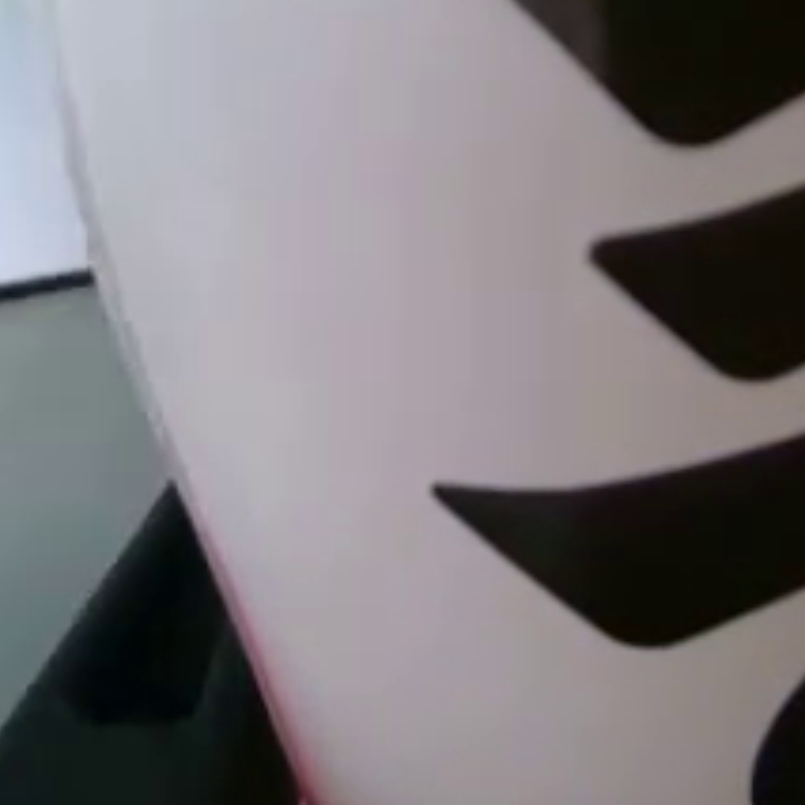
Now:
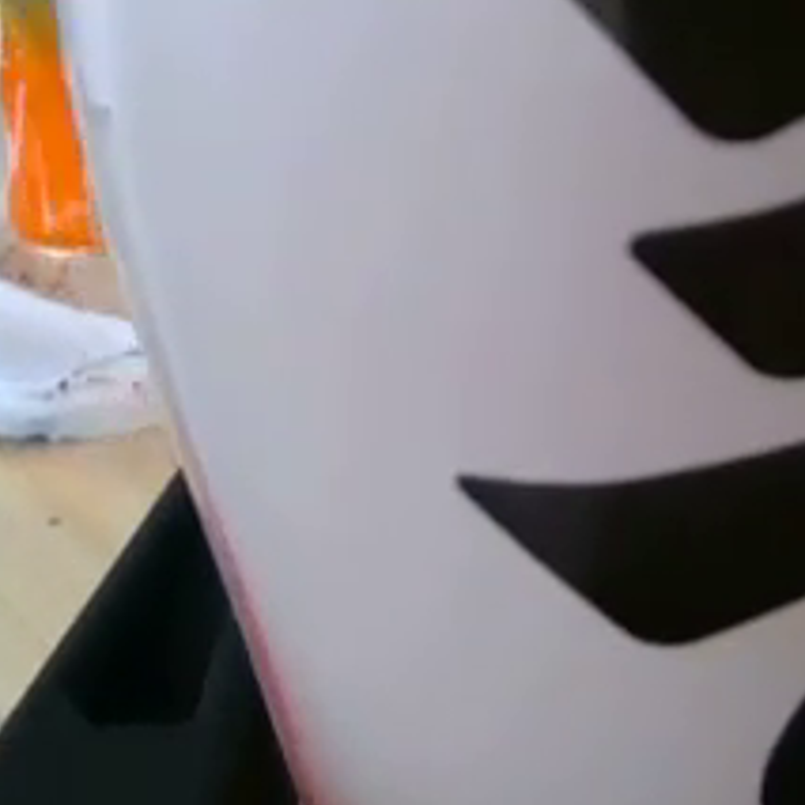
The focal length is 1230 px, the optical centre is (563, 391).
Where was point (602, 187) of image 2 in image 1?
moved
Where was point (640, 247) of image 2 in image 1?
moved
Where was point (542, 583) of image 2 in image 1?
moved
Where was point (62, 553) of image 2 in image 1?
hidden
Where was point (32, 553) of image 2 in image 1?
hidden
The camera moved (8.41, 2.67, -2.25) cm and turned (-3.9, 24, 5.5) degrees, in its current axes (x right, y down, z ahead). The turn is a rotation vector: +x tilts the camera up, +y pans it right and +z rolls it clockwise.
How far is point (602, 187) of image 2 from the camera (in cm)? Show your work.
Same point in image 1: it moved, so can't triangulate
Estimated depth ≈ 5.0 cm
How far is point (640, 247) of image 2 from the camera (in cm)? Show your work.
Same point in image 1: it moved, so can't triangulate
Estimated depth ≈ 5.1 cm
